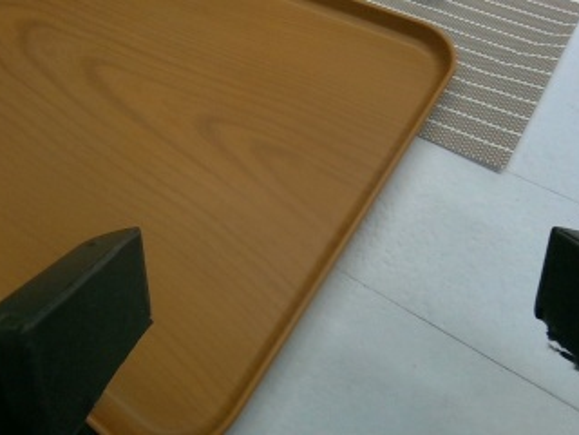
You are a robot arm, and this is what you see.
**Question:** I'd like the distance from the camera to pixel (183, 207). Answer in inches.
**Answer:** 8.1 in

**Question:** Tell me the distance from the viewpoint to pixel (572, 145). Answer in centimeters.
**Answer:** 20.3 cm

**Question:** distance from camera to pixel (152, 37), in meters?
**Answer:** 0.267 m

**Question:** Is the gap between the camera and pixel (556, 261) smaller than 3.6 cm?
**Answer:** no

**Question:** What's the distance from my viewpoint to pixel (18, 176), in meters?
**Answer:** 0.225 m

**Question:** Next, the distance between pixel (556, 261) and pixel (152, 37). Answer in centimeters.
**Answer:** 27.1 cm

